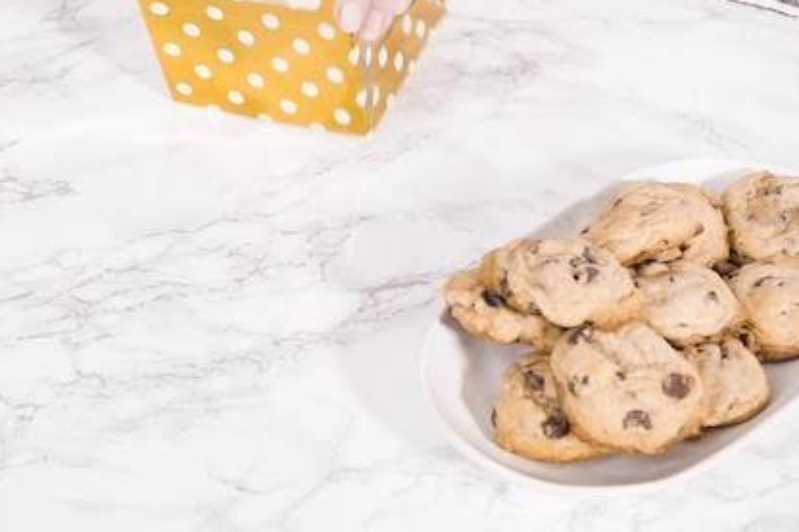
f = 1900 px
The estimated depth of the baked cookie with chocolate chips at x=561, y=281 from the camera is 78.6 cm.
Judging from the image, the baked cookie with chocolate chips at x=561, y=281 is about 6.8 cm long.
